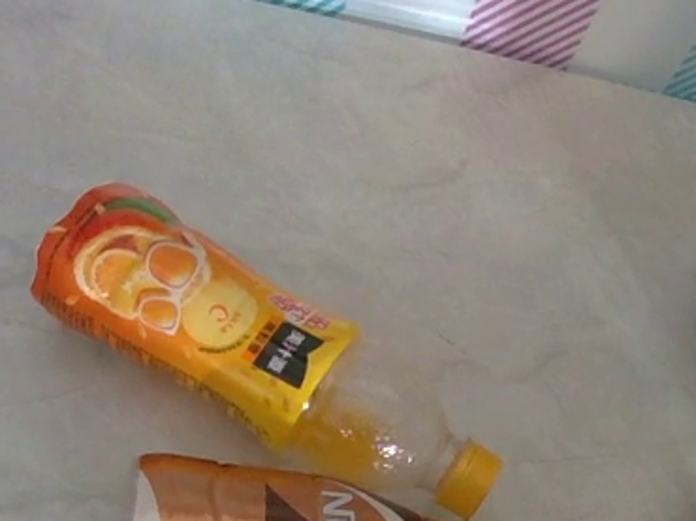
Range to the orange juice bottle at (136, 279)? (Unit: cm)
About 28.6cm.
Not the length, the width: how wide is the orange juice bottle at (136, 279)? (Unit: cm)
About 5.3cm.
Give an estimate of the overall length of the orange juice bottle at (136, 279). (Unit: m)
About 0.202m.
